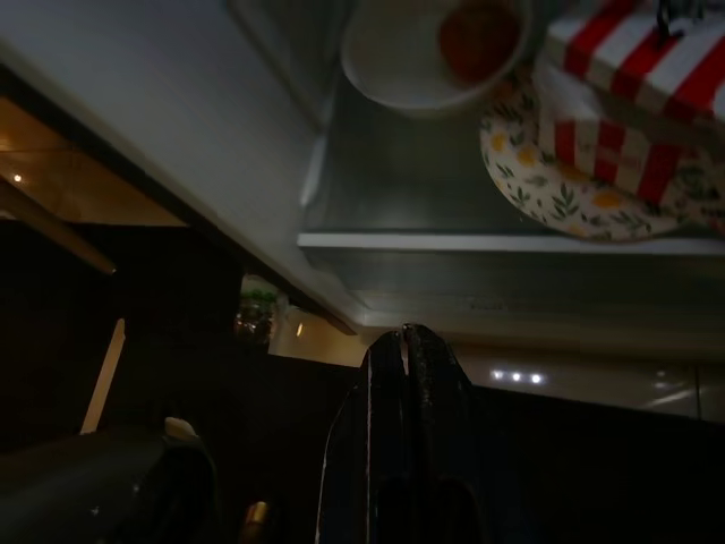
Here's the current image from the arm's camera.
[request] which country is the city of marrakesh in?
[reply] morocco
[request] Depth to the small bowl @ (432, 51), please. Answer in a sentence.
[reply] The small bowl @ (432, 51) has a depth from the camera of 15.8 in.
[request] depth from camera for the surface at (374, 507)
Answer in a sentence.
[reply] The camera sees the surface at (374, 507) at a depth of 2.5 in.
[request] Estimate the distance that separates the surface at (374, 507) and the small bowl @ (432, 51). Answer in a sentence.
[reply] The surface at (374, 507) and the small bowl @ (432, 51) are 16.1 in apart.
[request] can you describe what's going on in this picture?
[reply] it's a dim, blurry view of what looks like a pale shelf unit or open fridge, with a few things sitting on a shelf near the top. the lower part is mostly dark, with a black gripper poking up in the middle. some small bright lights are reflected on a shiny surface behind it.
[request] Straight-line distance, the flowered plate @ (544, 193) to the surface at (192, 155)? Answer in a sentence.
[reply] Measured in 3D, the distance from the flowered plate @ (544, 193) to the surface at (192, 155) is 9.8 in.
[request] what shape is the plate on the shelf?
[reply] round
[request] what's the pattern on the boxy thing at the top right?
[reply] red and white stripes
